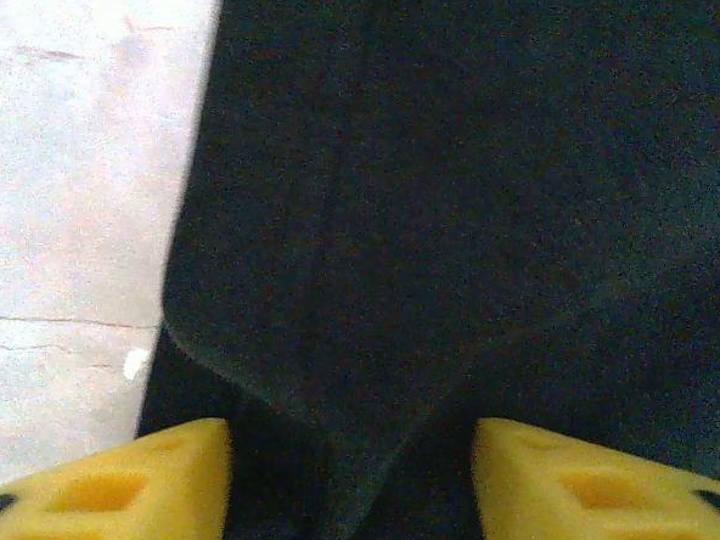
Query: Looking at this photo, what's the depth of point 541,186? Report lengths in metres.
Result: The depth is 0.095 m.
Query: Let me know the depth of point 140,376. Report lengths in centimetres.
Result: Looks like 9.3 cm.
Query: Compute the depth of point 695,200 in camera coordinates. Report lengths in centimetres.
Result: Maybe 9.7 cm.
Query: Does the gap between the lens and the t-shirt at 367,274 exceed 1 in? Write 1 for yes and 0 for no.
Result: 1
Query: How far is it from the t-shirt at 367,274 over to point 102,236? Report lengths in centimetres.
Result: Straight line: 5.0 cm.
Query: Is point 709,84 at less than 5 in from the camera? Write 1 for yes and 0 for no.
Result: 1
